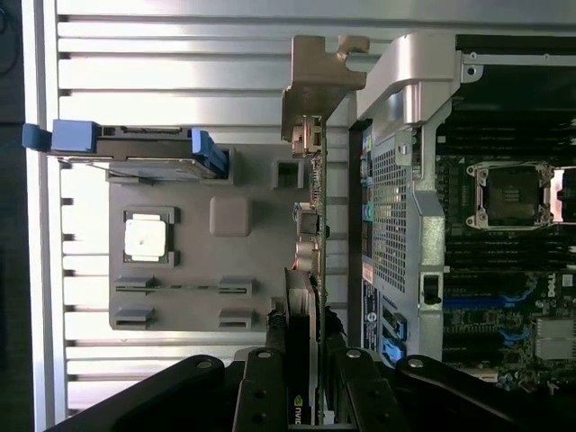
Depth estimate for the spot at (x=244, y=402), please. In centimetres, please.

8.0

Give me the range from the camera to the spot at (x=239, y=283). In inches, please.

14.6

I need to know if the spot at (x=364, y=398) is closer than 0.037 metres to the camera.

No

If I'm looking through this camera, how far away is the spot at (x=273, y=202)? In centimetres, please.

39.0

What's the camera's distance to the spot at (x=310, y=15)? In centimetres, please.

39.0

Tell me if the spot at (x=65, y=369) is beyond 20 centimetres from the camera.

Yes

